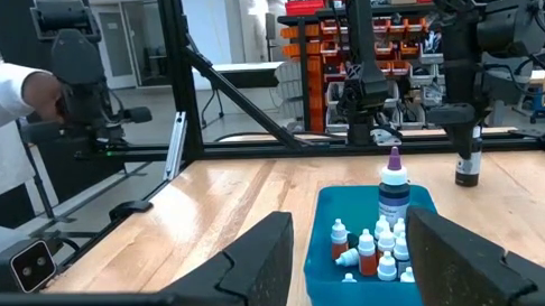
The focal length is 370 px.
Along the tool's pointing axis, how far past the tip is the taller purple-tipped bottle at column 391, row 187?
26.1 centimetres
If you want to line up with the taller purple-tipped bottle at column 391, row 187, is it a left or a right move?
Right
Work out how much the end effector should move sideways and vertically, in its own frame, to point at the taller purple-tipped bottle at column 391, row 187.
Right 6.8 centimetres and down 11.3 centimetres
